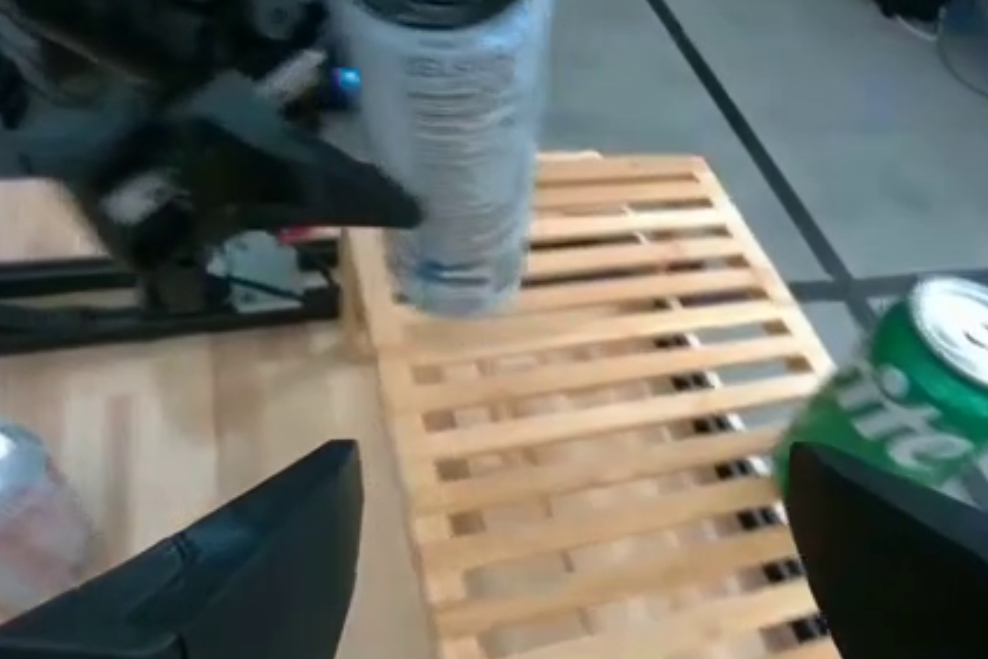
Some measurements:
Is the gripper going to be short of the green can at [919, 405] even after moving 7.6 centimeters in the direction it points? Reply YES or NO.
Answer:
YES
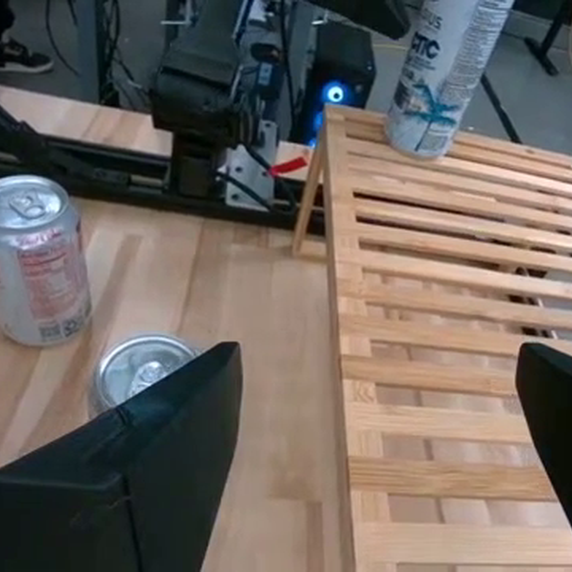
Is the gripper going to be short of the tall silver can at [459, 26] even after moving 42 centimeters in the direction it points? Reply YES or NO.
Answer:
NO
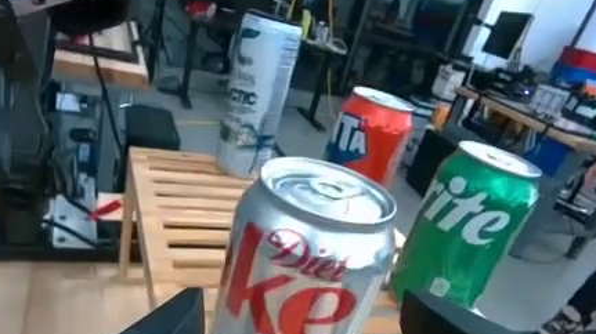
Is the gripper going to be short of the silver can at [270, 36] even after moving 20 centimeters in the direction it points? Reply YES or NO.
Answer:
YES
